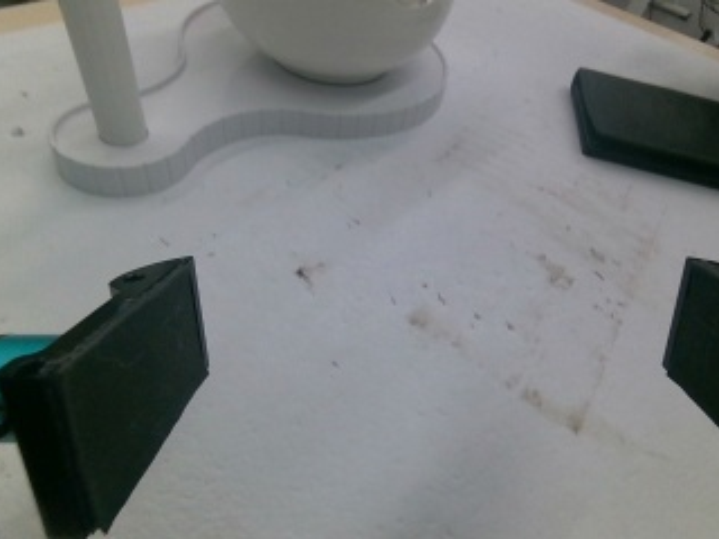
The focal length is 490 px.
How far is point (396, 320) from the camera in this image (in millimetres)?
193

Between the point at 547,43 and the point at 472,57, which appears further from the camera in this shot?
the point at 547,43

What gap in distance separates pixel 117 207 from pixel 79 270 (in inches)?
1.42

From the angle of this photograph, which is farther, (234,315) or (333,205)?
(333,205)

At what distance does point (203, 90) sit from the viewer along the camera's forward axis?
25.9 centimetres

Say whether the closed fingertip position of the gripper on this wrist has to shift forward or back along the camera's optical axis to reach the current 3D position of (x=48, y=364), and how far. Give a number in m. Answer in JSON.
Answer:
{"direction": "back", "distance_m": 0.052}

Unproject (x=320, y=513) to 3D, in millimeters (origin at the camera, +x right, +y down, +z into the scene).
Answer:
(-11, 71, 142)

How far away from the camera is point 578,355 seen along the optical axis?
7.61 inches

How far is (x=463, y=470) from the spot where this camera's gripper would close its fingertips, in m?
0.074

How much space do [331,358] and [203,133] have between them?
131mm

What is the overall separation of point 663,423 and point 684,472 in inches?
0.73

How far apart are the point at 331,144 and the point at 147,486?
185 millimetres

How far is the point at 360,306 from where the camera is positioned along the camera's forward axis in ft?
0.640

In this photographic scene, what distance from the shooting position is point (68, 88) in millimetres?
265

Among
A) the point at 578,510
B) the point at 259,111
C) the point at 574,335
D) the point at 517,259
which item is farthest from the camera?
the point at 259,111

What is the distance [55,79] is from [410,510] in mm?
278

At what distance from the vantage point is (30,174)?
219 millimetres

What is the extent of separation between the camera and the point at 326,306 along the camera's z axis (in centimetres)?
19.3

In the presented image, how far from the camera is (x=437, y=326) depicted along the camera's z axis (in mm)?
193

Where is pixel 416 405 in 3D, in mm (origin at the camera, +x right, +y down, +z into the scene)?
(20, 47, 169)

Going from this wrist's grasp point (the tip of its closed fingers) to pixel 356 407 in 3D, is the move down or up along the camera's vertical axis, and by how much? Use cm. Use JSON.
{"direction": "down", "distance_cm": 3.9}

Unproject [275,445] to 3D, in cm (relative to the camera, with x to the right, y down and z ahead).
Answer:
(-2.6, 5.5, 15.4)

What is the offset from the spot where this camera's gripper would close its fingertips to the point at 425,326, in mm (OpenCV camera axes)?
(9, 15, 80)

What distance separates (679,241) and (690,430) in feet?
0.392

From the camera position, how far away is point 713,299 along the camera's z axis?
8.5 cm

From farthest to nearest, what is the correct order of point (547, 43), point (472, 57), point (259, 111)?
point (547, 43)
point (472, 57)
point (259, 111)
